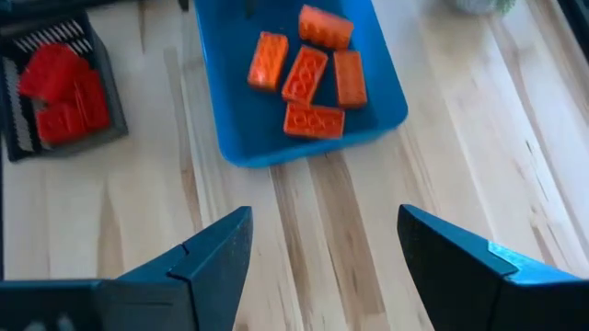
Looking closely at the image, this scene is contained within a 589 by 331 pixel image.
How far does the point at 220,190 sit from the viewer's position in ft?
1.14

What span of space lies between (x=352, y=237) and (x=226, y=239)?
0.27m

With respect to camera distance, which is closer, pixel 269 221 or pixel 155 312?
pixel 155 312

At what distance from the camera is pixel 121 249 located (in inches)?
13.21

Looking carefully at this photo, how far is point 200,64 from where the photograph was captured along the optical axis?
383 mm

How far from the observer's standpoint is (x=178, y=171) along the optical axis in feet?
1.16

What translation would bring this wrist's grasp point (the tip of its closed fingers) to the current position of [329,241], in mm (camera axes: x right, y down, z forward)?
(23, 65, 223)

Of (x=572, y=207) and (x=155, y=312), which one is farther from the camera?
(x=572, y=207)

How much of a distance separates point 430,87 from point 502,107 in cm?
8.9

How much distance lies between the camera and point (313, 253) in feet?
1.08

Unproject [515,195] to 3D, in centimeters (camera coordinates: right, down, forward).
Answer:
(24.6, 3.4, 33.7)

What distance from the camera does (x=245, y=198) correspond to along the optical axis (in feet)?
1.13

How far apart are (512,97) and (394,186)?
0.19 meters

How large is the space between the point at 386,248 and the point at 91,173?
0.36 m

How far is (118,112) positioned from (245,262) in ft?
1.09

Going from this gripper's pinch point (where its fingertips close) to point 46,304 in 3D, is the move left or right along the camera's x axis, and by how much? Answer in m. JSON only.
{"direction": "left", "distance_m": 0.041}

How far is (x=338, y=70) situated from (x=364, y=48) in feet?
0.14

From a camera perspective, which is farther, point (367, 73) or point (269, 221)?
point (367, 73)

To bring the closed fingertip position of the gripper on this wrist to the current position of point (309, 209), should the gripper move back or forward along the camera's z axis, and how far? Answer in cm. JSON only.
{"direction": "forward", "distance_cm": 23.1}

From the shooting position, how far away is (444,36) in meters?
0.38

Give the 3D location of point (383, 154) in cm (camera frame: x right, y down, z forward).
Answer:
(9.8, -1.4, 35.1)

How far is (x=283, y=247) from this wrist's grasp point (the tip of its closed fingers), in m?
0.24

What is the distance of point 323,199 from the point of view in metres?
0.34

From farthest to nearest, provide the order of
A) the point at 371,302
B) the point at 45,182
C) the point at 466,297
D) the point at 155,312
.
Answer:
1. the point at 45,182
2. the point at 371,302
3. the point at 466,297
4. the point at 155,312

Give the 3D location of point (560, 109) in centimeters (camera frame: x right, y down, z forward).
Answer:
(31.4, -6.8, 35.7)

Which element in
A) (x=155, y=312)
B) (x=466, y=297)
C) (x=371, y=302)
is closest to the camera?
(x=155, y=312)

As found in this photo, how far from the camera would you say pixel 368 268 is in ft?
1.07
